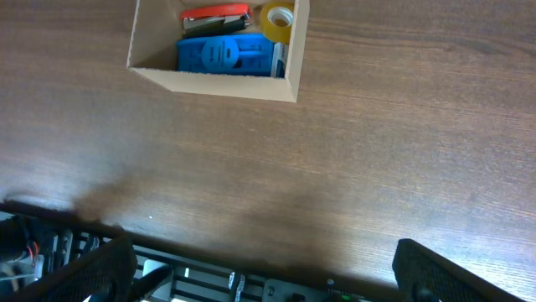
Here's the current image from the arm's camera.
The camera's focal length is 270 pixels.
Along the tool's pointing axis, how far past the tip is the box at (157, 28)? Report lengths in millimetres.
320
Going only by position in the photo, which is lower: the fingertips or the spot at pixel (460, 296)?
the spot at pixel (460, 296)
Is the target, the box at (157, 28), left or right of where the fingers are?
left
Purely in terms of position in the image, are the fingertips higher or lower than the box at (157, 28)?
lower
